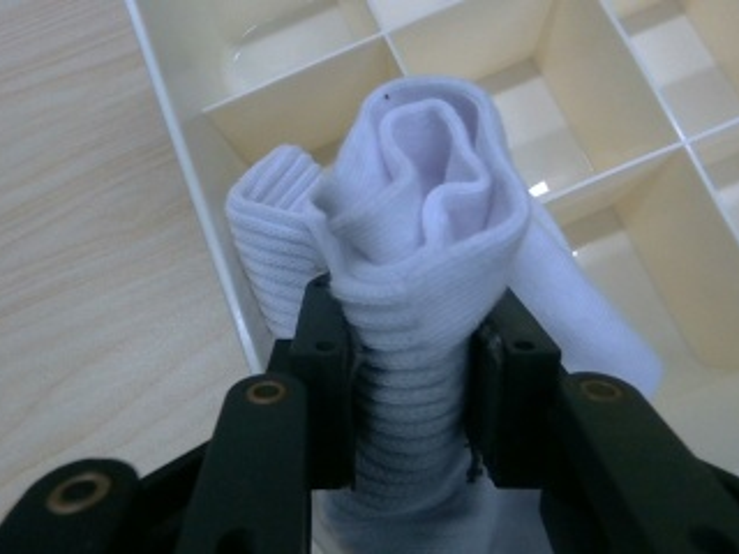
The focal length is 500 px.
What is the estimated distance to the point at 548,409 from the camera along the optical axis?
7.4cm

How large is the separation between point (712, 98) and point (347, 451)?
187 mm

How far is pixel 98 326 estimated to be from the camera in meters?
0.186

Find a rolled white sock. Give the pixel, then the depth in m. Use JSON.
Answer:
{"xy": [416, 231], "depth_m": 0.086}

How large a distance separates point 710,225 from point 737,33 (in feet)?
0.279

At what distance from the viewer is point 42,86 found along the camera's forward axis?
0.676ft

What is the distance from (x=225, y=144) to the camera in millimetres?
152

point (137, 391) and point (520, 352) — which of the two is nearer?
point (520, 352)

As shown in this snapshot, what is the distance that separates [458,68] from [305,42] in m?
0.063

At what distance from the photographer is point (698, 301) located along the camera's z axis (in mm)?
153

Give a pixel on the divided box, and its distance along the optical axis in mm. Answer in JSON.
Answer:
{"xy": [682, 266], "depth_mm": 152}

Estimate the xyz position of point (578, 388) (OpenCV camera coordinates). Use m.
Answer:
(0.029, 0.016, 0.071)

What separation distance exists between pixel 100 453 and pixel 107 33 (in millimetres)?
170

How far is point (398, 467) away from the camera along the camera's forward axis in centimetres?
9.0

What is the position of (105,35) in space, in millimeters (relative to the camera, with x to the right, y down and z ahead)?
(-112, -102, 208)

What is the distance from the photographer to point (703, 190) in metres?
0.130

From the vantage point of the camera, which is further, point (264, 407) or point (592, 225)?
point (592, 225)

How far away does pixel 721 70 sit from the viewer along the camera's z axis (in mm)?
181

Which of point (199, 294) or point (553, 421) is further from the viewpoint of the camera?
point (199, 294)
